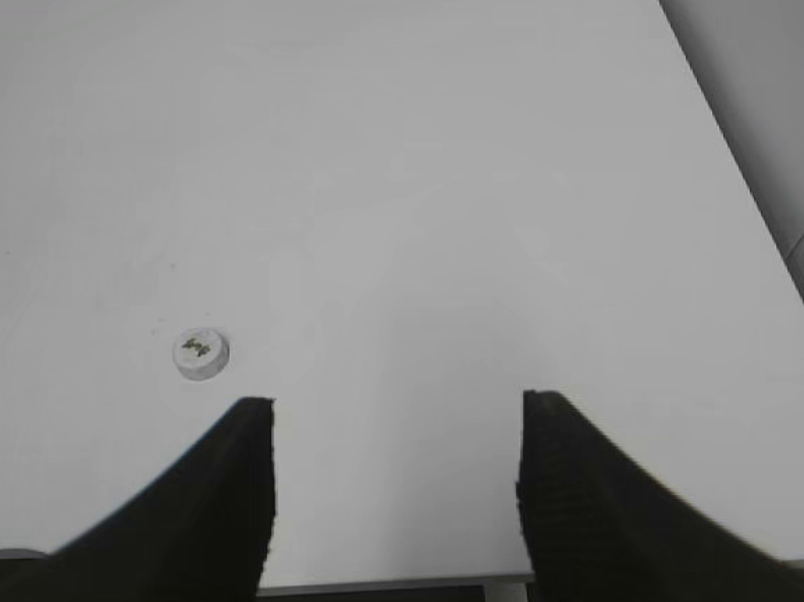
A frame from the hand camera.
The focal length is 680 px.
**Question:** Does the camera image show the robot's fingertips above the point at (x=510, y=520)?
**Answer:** yes

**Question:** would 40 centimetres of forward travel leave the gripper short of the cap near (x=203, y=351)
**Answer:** no

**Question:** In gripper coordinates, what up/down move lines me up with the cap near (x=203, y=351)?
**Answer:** down: 11.4 centimetres

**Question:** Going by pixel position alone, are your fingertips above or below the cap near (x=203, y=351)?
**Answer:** below

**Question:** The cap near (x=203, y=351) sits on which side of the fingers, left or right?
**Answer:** left

